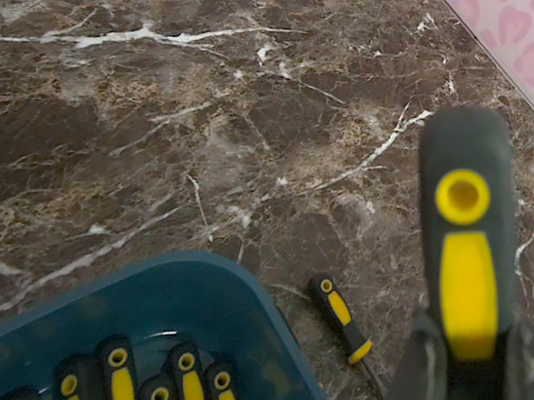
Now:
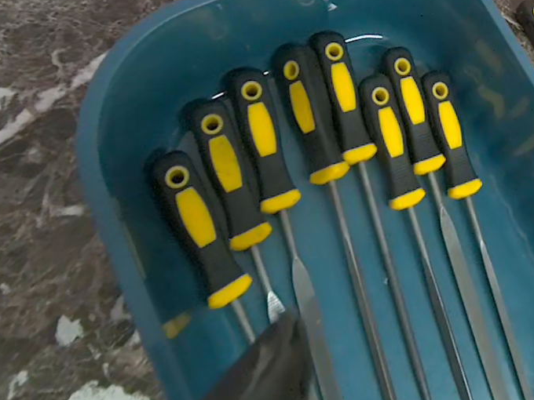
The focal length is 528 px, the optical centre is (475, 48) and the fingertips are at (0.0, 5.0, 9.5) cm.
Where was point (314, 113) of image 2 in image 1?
out of view
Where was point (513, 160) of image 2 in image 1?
out of view
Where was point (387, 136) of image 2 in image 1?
out of view
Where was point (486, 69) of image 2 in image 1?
[270, 349]
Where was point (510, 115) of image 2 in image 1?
[291, 393]
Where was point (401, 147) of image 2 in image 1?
out of view
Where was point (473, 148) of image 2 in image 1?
out of view
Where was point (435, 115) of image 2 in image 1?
out of view
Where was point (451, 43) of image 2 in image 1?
[236, 331]
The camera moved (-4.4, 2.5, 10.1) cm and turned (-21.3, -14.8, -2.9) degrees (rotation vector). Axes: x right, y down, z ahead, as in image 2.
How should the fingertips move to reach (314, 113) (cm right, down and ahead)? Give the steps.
Match in image 1: out of view, so can't triangulate
Estimated depth ≈ 24.1 cm
Right of the camera ≈ -7.3 cm
Down from the camera ≈ 2.8 cm
Offset = (right, down, depth) - fingertips = (-7.3, 2.8, 24.1) - (0.0, 5.0, 9.5) = (-7.3, -2.2, 14.6) cm
If I closed now, would that point be between the fingertips? no
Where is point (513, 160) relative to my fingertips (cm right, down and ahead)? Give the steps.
Match in image 1: out of view, so can't triangulate
Estimated depth ≈ 26.1 cm
Right of the camera ≈ 1.8 cm
Down from the camera ≈ 5.2 cm
Offset = (right, down, depth) - fingertips = (1.8, 5.2, 26.1) - (0.0, 5.0, 9.5) = (1.8, 0.2, 16.6) cm
If I closed now, would that point be between the fingertips? no
